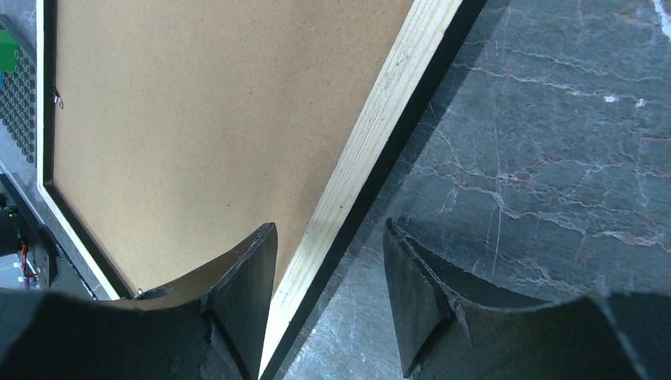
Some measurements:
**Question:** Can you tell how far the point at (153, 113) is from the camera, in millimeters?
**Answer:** 228 millimeters

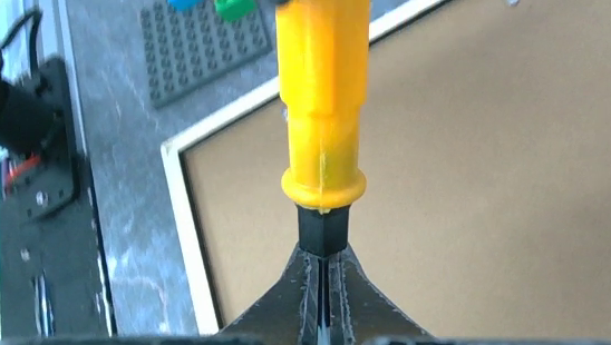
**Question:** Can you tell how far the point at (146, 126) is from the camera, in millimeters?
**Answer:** 470 millimeters

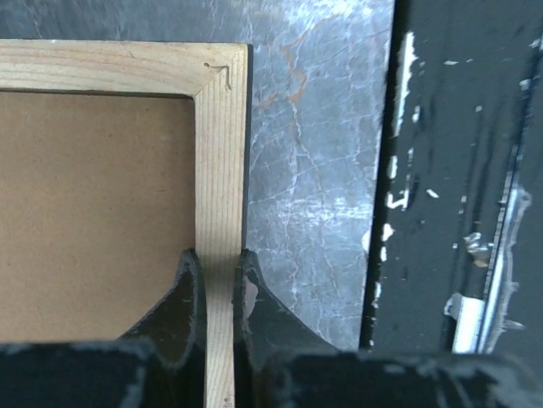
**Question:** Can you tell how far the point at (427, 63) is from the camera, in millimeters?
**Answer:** 206 millimeters

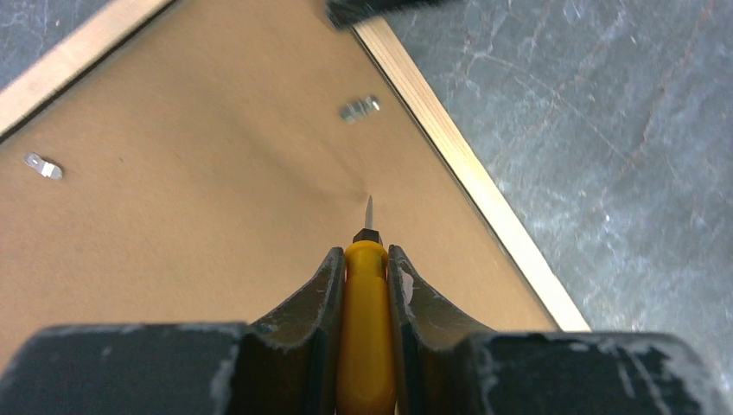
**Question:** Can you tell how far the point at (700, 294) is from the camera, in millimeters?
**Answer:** 248 millimeters

